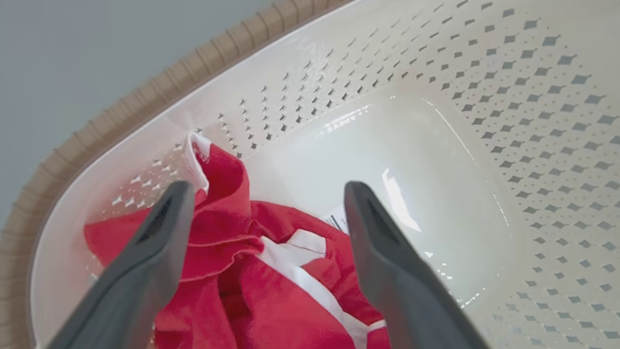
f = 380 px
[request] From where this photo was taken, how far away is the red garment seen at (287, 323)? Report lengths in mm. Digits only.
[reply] 175
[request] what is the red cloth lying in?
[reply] a white basket with holes
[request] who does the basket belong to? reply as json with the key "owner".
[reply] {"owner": "can't tell from the photo"}
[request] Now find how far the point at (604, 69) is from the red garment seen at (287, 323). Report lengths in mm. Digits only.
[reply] 185
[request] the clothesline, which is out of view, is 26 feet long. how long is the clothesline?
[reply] 26 feet
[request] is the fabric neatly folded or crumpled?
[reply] it's crumpled up in a loose heap.
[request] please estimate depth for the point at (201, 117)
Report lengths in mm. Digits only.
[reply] 142
